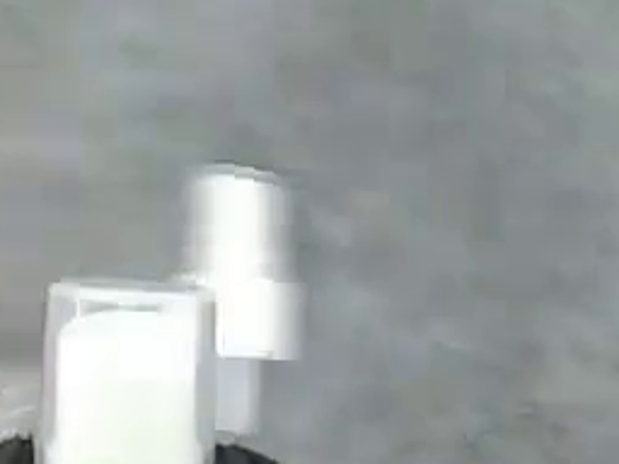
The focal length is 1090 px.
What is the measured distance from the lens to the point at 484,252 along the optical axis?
0.870ft

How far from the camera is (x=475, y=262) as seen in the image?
10.42 inches

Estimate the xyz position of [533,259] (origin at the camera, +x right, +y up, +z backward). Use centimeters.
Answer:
(5.2, -0.7, -26.7)

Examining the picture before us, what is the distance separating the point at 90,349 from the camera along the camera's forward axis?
12.1 centimetres

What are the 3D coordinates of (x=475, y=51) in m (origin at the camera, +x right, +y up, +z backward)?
(0.039, 0.043, -0.272)

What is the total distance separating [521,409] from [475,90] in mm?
77

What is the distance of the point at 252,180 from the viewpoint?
26.1cm

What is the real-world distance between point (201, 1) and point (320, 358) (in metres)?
0.09

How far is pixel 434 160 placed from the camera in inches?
10.51

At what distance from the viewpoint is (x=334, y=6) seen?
0.891ft

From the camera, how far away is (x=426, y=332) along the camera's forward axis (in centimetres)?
26.0

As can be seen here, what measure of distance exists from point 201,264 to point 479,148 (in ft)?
0.24

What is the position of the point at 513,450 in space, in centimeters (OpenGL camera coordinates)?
(4.7, -5.1, -25.9)

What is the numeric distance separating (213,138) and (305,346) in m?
0.06

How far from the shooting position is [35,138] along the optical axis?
25.9 cm

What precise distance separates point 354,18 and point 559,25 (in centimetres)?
4.9

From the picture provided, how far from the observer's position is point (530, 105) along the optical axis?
0.27m

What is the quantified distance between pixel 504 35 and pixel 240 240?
0.08 metres
